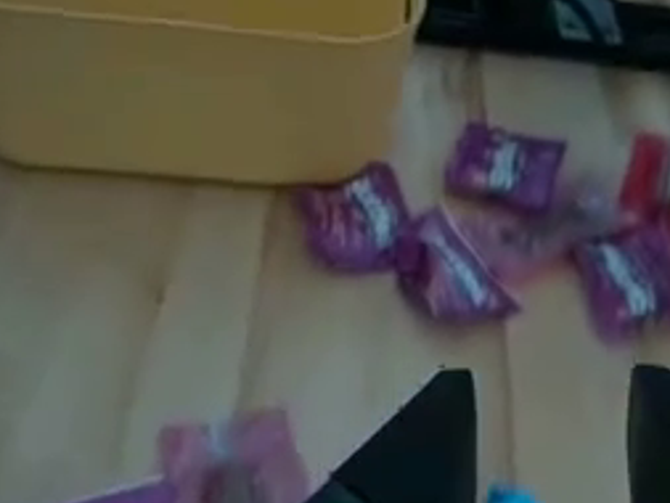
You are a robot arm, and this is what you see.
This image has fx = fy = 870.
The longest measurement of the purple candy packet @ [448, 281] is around 3 in.
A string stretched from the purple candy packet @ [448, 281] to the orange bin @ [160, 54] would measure 7 in.
